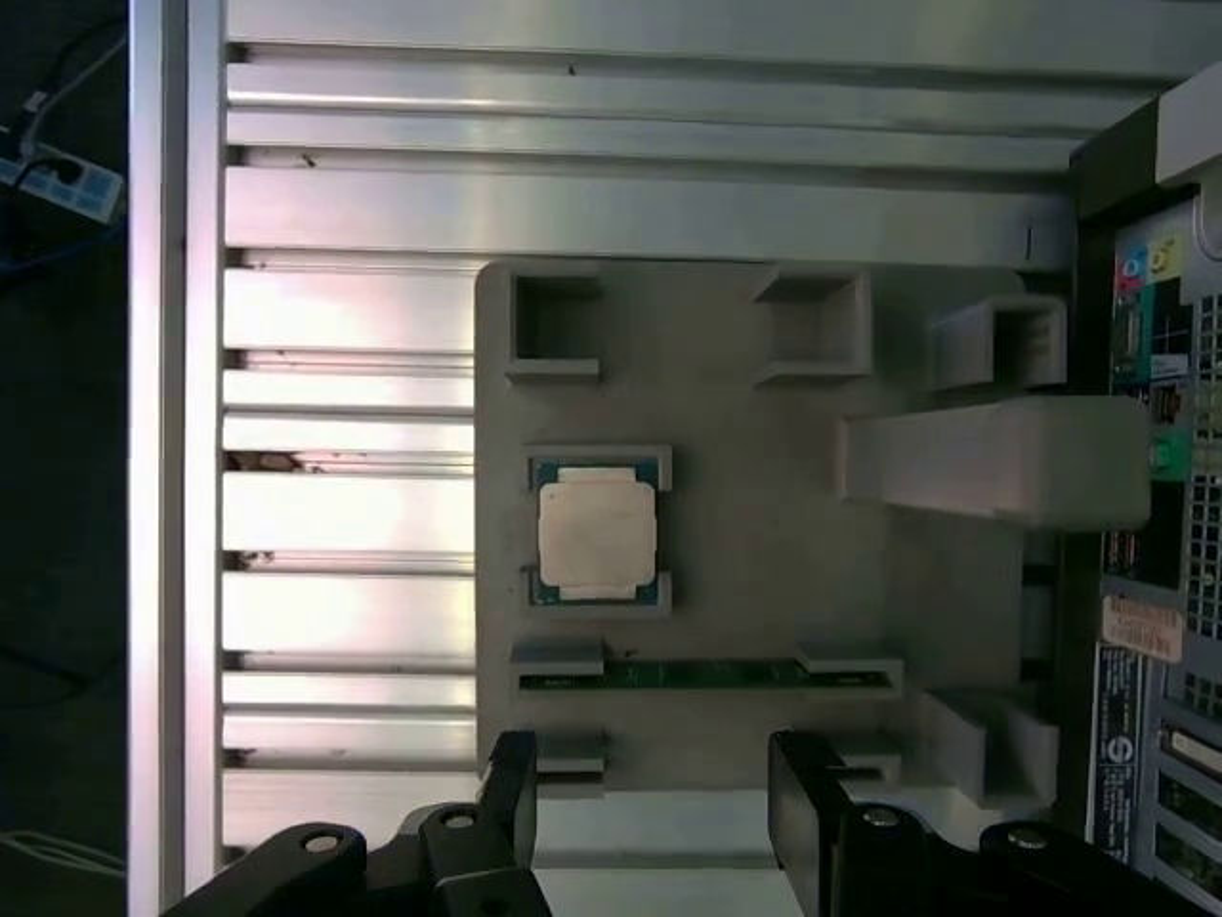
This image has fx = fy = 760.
grip width for the pale sticker at (1142, 629) - 0.018 metres.
